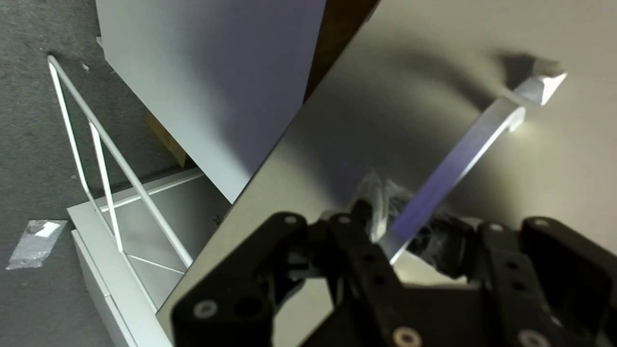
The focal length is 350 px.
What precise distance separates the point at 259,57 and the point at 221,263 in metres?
0.37

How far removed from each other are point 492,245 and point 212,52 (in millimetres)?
481

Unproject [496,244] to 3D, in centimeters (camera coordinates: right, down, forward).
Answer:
(5.8, 2.2, 11.1)

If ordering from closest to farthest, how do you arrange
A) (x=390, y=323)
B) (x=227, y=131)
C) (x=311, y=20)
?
(x=390, y=323)
(x=311, y=20)
(x=227, y=131)

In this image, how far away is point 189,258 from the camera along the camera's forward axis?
1.923ft

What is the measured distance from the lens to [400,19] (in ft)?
0.67

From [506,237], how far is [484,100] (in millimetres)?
90

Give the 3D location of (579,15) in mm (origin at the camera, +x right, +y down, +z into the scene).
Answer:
(124, -73, 163)

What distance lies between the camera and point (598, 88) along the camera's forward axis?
0.16 metres

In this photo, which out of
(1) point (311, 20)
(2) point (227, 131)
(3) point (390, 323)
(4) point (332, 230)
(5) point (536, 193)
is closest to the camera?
(3) point (390, 323)

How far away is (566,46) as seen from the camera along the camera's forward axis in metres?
0.17

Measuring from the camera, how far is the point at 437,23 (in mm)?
194

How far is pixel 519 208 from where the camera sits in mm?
167

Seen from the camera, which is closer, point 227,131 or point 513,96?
point 513,96

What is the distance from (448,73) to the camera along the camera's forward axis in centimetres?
18.9

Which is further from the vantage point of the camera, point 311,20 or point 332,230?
point 311,20

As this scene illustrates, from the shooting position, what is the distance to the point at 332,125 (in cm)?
22.1

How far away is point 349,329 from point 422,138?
13.6 cm

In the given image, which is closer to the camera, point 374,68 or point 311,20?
point 374,68

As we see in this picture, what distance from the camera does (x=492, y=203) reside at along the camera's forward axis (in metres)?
0.17

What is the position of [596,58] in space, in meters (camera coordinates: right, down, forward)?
(0.128, -0.052, 0.159)

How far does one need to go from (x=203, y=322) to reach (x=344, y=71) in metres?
0.17

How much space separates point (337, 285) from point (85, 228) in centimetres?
141.9
